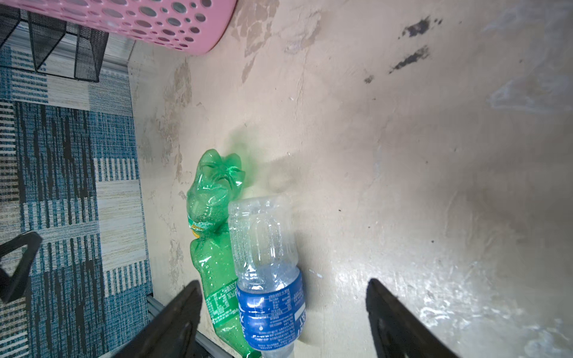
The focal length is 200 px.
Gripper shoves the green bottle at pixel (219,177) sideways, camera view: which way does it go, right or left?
left

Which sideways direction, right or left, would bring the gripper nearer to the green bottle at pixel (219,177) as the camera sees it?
left

